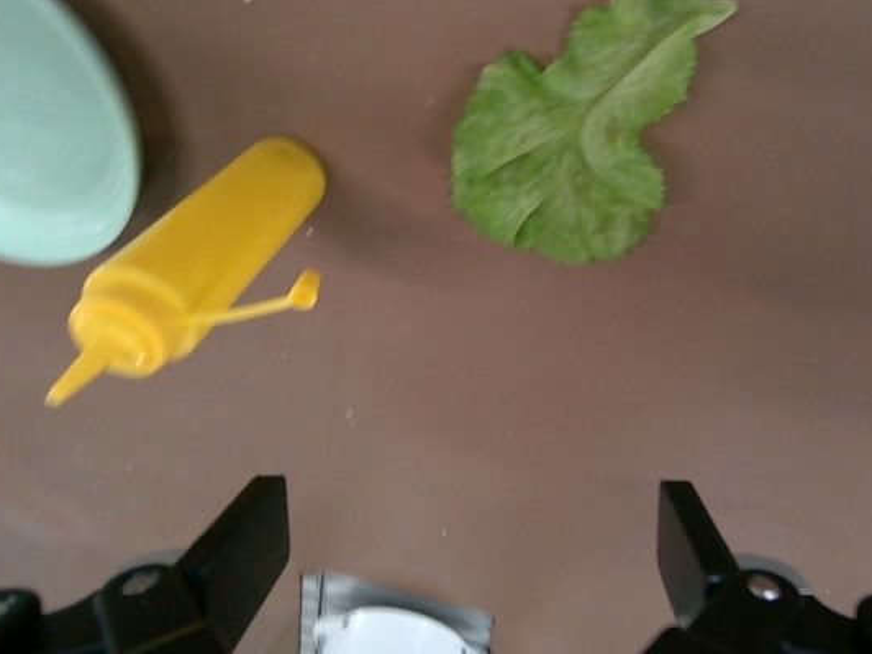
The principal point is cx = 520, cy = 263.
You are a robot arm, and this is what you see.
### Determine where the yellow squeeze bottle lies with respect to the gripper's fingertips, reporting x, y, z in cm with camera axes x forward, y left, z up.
(8.1, 13.2, 4.5)

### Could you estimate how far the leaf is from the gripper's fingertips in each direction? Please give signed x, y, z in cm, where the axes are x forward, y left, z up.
(17.2, -2.9, 10.7)

